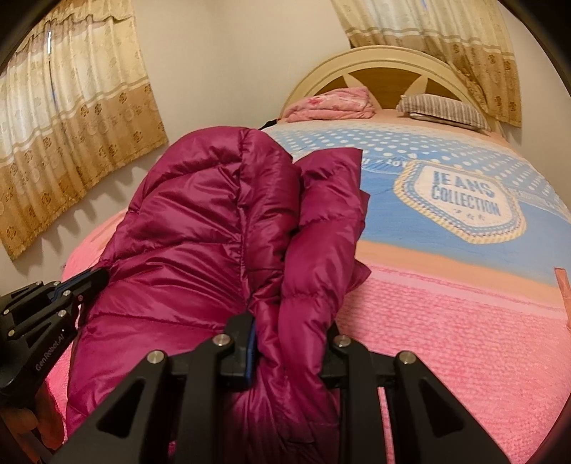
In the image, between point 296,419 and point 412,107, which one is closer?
point 296,419

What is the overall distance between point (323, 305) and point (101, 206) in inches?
64.72

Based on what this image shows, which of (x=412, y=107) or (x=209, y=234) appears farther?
(x=412, y=107)

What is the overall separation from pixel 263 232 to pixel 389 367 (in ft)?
0.28

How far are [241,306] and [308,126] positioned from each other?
1.10 meters

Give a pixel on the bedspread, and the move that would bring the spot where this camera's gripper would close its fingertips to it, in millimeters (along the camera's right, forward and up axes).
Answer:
[445,338], offset (155, 17, -53)

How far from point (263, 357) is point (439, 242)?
283mm

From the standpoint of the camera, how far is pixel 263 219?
11.3cm

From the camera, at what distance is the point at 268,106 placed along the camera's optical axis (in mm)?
1760

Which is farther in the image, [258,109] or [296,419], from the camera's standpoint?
[258,109]

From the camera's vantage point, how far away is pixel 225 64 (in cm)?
156.8

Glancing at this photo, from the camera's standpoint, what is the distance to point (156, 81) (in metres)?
1.13

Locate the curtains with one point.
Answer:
[71, 125]

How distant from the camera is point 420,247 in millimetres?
245

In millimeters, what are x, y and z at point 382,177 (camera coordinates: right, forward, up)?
(217, 408, 138)

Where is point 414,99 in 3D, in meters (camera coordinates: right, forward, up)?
(0.804, 0.905, 0.858)

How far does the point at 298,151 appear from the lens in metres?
0.66

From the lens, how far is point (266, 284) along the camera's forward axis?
0.10 m

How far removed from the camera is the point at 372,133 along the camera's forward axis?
73.1 centimetres
